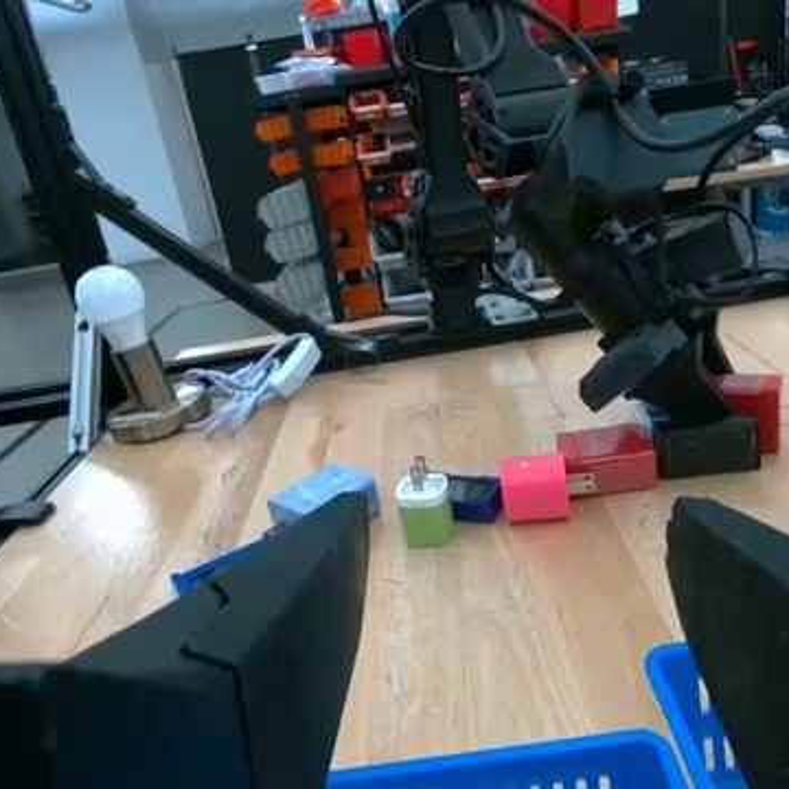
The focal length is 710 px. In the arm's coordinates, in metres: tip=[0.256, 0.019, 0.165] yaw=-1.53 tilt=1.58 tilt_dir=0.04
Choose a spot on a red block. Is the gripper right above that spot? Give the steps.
Red block: at (752, 393)
Where the gripper would land: below the picture
Offset right in the picture ≈ 0.162 m
Offset up in the picture ≈ 0.322 m
Picture right, in the arm's axes = (cos(yaw), sin(yaw)) = (cos(-1.53), sin(-1.53)) = (0.041, -0.999)
Picture up, in the arm's axes = (-sin(yaw), cos(yaw)) = (0.999, 0.041)
Move = offset right × picture right + offset up × picture up = 0.162 × (0.041, -0.999) + 0.322 × (0.999, 0.041) = (0.328, -0.149) m
Target = tip + move = (0.256, 0.019) + (0.328, -0.149) = (0.584, -0.130) m
Distance to move = √(0.328² + (-0.149)²) = 0.360 m
Lined up (within 0.02 m)? 0.360 ≥ 0.02, so no
